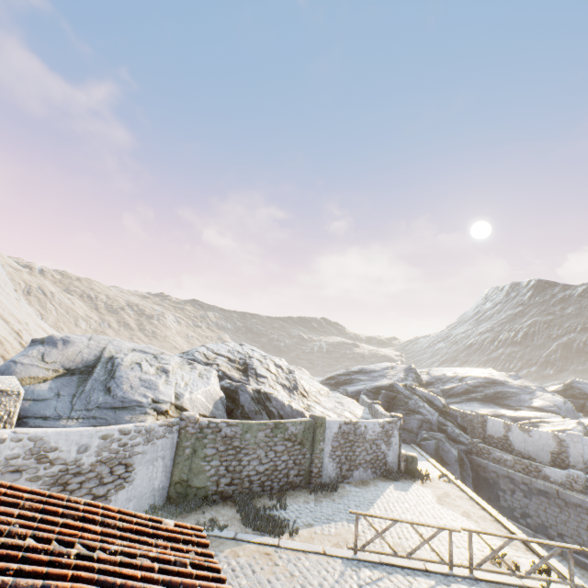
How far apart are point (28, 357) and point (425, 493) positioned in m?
19.7

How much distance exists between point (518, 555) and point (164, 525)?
42.1ft

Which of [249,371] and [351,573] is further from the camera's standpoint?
[249,371]

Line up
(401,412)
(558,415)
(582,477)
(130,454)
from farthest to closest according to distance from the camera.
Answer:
1. (558,415)
2. (401,412)
3. (582,477)
4. (130,454)

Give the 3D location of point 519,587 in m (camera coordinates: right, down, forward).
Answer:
(6.66, 8.67, 8.68)

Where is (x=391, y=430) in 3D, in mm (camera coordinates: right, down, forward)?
(5689, 7933, 17094)

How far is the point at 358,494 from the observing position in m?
13.7

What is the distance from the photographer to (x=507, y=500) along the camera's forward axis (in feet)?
65.1

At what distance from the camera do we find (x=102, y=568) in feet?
9.55

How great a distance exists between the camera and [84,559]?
116 inches

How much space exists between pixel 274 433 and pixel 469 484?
17478 millimetres

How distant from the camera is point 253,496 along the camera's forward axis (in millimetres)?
12234

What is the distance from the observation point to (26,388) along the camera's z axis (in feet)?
37.4

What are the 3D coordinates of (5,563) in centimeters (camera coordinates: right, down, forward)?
(-243, 227, 247)

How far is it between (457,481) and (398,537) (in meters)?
8.19

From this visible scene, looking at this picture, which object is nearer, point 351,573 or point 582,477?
point 351,573

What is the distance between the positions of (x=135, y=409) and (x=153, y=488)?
2.93 m

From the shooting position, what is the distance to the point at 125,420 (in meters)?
11.1

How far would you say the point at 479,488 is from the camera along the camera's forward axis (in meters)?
21.6

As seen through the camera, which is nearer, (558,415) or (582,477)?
(582,477)

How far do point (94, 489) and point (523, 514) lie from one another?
80.0 feet

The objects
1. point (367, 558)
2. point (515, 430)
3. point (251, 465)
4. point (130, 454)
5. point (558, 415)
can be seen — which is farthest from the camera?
point (558, 415)

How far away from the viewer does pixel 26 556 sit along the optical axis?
2648mm
